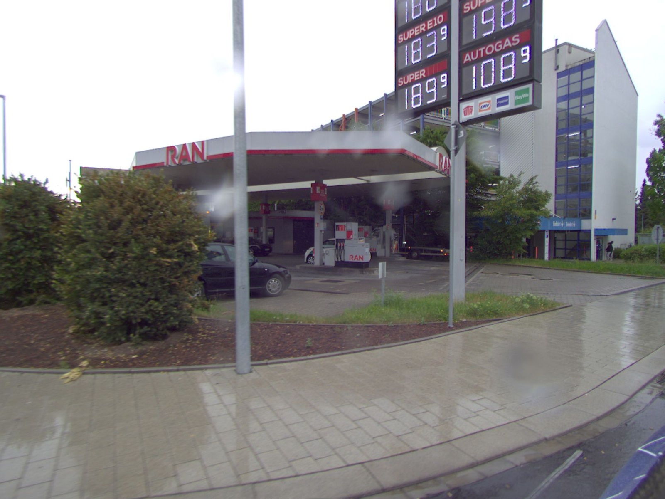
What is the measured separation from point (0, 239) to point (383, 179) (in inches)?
769

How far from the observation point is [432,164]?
1895 cm

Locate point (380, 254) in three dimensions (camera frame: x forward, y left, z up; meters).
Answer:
(27.55, -3.20, -0.30)

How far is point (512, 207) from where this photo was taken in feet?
80.7

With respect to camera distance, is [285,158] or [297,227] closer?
[285,158]

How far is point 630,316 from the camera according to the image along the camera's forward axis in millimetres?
8291

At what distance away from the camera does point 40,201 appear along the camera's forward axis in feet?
24.6

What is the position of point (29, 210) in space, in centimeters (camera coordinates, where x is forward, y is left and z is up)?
(731, 550, 68)

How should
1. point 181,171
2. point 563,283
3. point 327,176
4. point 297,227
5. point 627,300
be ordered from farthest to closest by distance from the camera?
point 297,227 > point 327,176 > point 181,171 > point 563,283 > point 627,300

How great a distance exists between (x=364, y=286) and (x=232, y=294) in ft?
13.5

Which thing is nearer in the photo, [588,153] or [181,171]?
[181,171]

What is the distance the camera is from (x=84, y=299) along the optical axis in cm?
515

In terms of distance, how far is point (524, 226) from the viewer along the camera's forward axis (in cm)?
2450

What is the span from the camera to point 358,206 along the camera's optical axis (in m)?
36.9

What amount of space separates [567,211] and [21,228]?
46284 mm

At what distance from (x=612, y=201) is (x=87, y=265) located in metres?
45.7

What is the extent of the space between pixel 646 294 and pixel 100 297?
45.5ft

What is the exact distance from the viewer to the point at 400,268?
20.2 meters

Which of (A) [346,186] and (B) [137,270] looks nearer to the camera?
(B) [137,270]

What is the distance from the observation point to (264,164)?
18.2m

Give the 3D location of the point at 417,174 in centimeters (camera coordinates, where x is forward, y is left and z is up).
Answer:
(2313, -472, 403)

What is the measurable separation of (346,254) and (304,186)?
9421mm

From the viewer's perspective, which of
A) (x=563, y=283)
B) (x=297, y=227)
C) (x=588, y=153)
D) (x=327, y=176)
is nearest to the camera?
(x=563, y=283)
